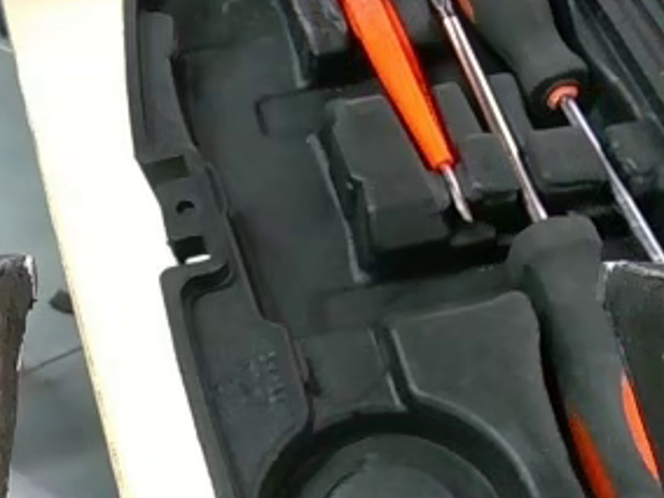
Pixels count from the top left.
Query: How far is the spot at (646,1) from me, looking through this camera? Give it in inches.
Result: 11 inches
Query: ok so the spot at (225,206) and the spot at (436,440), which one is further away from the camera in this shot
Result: the spot at (225,206)
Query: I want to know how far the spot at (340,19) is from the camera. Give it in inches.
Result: 11 inches
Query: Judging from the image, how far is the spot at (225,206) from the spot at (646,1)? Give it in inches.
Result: 5 inches
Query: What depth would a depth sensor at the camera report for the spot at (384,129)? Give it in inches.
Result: 10 inches
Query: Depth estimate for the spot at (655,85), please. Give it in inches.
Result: 10 inches
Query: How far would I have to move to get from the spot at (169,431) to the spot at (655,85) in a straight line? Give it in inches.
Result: 6 inches
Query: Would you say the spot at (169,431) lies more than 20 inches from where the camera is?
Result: no
